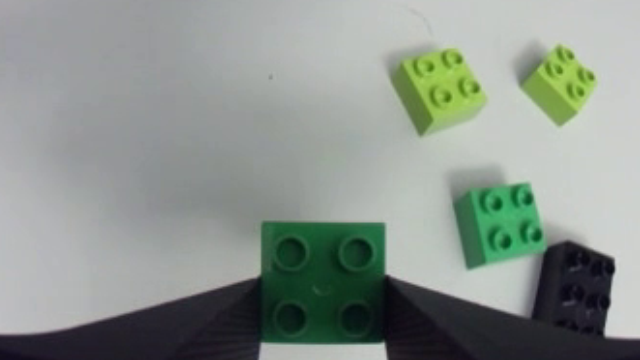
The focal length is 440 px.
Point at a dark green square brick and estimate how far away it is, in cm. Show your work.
Position in the image: (321, 283)
Edge pixels: (323, 223), (323, 343)
Apparent size = 343 - 223 = 120 px
True size ≈ 3.1 cm
Depth = focal length × true size / apparent size = 440 × 3.1 / 120 = 11.4 cm
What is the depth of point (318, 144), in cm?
19.2
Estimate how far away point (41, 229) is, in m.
0.162
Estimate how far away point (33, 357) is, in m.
0.039
